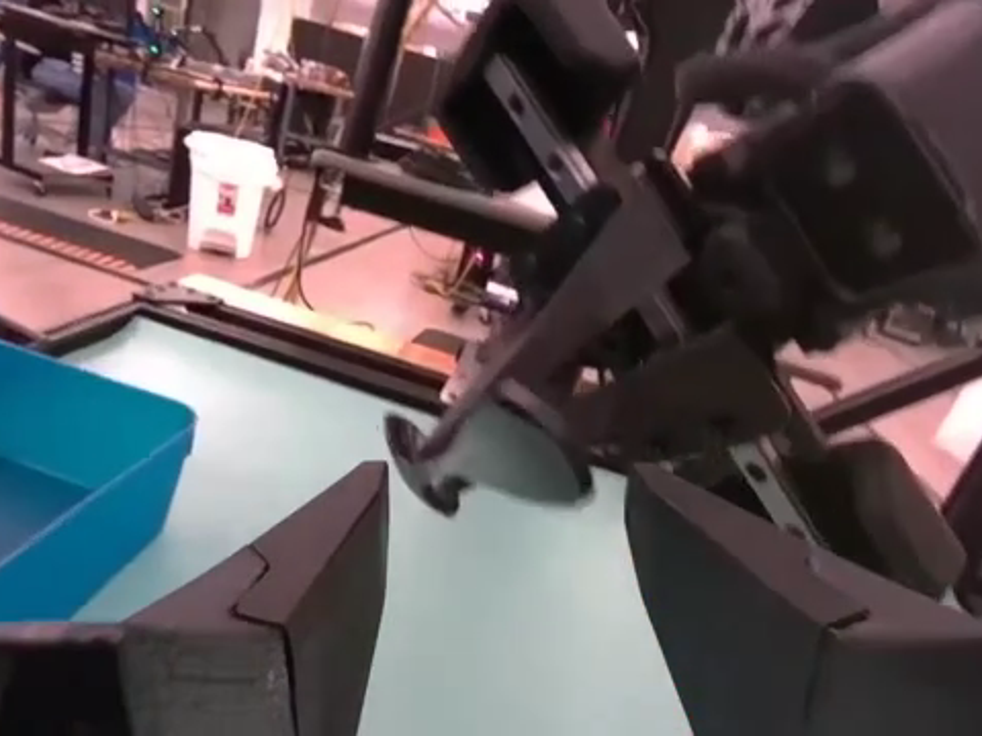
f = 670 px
How far are the fingers' ends from the all-dark metal spoon located at (x=481, y=454) in millimeters?

about 39 mm

